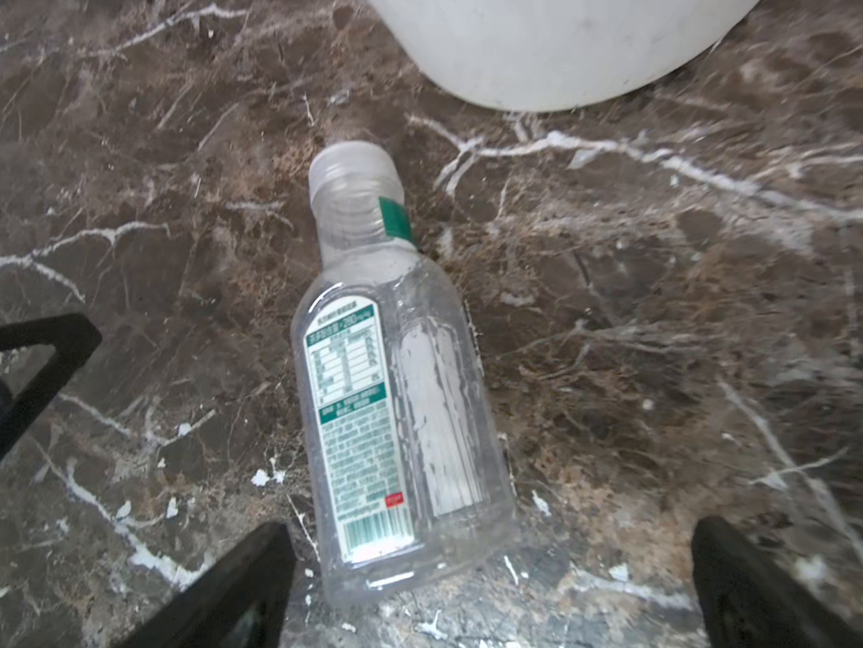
Looking at the image, the round off-white ribbed plastic bin near <536, 23> is positioned relative to the white cap near <358, 159> in this vertical direction: up.
Which way the round off-white ribbed plastic bin near <536, 23> moves to reach the label near <346, 350>, left or right in the image: left.
The horizontal direction the round off-white ribbed plastic bin near <536, 23> must move in the image to reach the white cap near <358, 159> is left.
Vertical direction in the photo, the round off-white ribbed plastic bin near <536, 23> to the label near <346, 350>: down.
